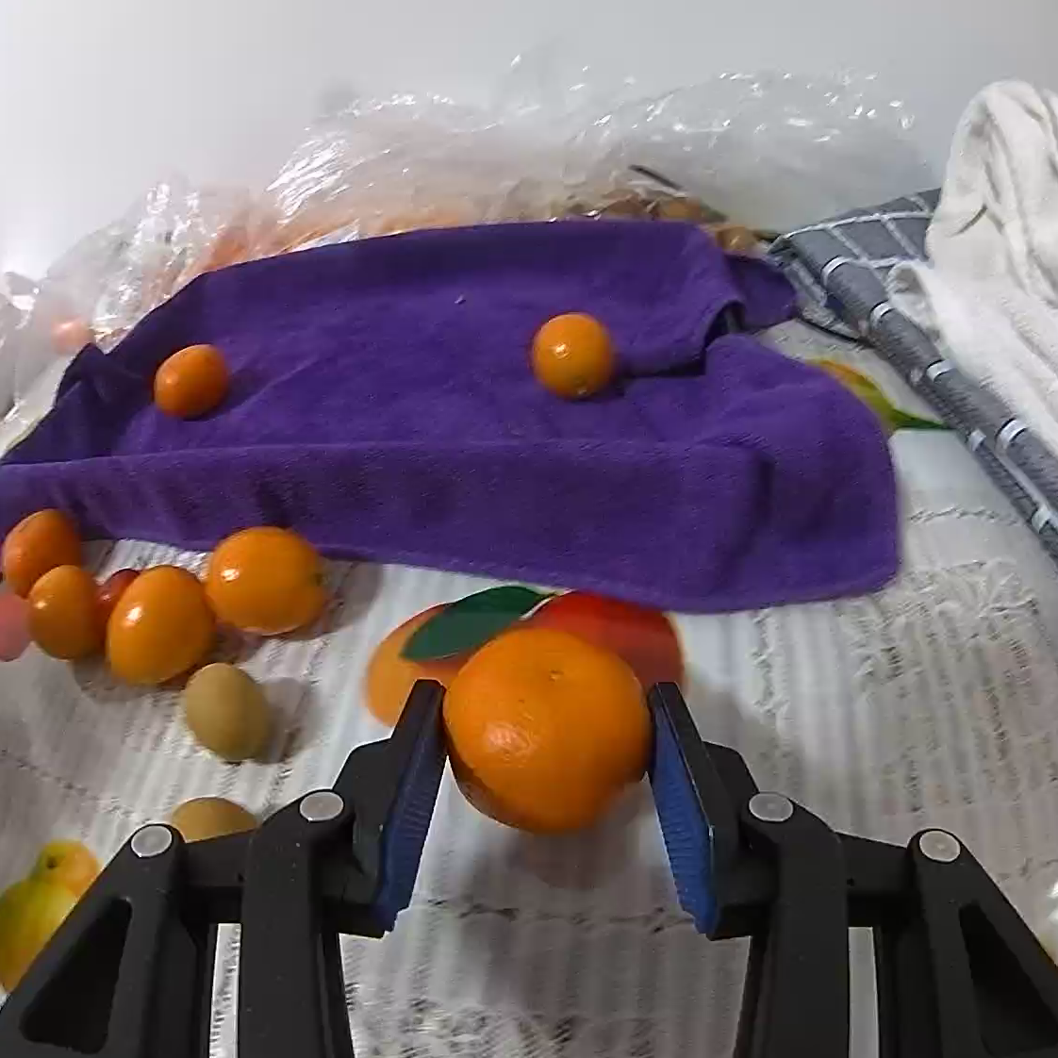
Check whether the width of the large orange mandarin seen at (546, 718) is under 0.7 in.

Nope

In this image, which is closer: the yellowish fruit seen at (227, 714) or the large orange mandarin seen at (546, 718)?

The large orange mandarin

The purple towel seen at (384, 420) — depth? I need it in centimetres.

21.9 cm

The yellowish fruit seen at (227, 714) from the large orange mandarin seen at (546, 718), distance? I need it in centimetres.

8.4 cm

